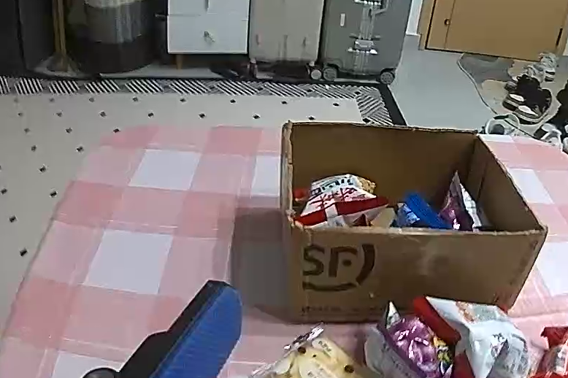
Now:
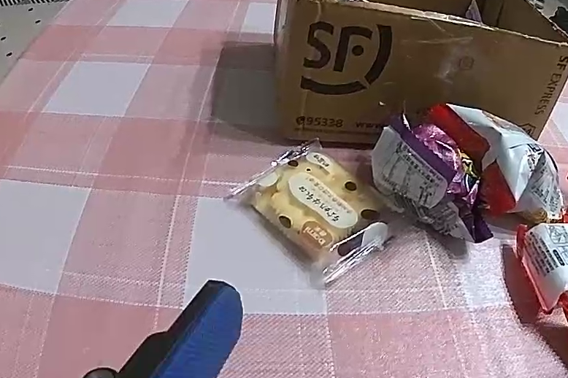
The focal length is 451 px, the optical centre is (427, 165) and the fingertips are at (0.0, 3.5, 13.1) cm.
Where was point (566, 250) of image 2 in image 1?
out of view
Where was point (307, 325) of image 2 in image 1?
out of view
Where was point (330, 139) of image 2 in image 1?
[332, 319]
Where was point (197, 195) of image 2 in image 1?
[226, 374]
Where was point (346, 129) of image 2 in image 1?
[345, 312]
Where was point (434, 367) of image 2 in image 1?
out of view
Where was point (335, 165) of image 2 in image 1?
[336, 348]
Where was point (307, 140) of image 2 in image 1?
[313, 323]
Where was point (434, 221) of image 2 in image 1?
out of view
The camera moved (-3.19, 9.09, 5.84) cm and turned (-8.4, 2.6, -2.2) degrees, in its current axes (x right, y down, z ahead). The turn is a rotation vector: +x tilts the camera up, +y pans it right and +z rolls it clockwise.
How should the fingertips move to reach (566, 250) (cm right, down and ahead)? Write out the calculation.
Same point in image 1: out of view, so can't triangulate
Depth by eye ≈ 24.8 cm
Right of the camera ≈ 8.0 cm
Down from the camera ≈ 4.9 cm
Offset = (right, down, depth) − fingertips = (8.0, 4.9, 24.8) − (0.0, 3.5, 13.1) = (8.0, 1.4, 11.7) cm
Is that point where the fingertips would close? no
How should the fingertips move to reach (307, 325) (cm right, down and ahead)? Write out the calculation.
Same point in image 1: out of view, so can't triangulate
Depth by eye ≈ 20.3 cm
Right of the camera ≈ -5.8 cm
Down from the camera ≈ 7.7 cm
Offset = (right, down, depth) − fingertips = (-5.8, 7.7, 20.3) − (0.0, 3.5, 13.1) = (-5.8, 4.2, 7.2) cm
Is that point where the fingertips would close? no
